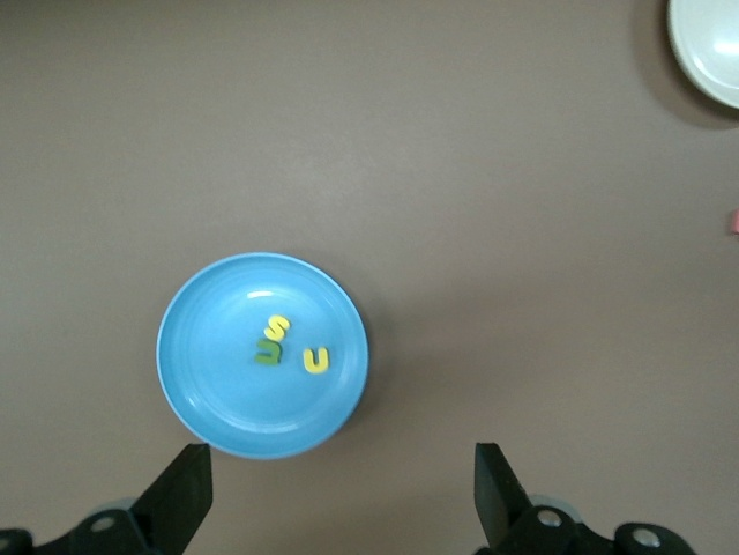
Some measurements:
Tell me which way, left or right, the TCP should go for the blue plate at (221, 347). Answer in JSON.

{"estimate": "left"}

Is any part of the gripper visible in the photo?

Yes, its two dark fingers.

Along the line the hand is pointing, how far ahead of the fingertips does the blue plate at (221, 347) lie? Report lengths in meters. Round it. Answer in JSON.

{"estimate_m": 0.27}

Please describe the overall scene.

A blue plate holding two yellow letter-shaped pieces and one green one rests on a plain, greyish-brown surface. Part of a white, rounded dish is visible in the upper right corner, with a small pink object at the right edge below it. Two dark gripper fingers extend into view from the bottom.

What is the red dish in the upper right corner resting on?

The dish there is white, not red; it appears to rest on the greyish-brown surface.

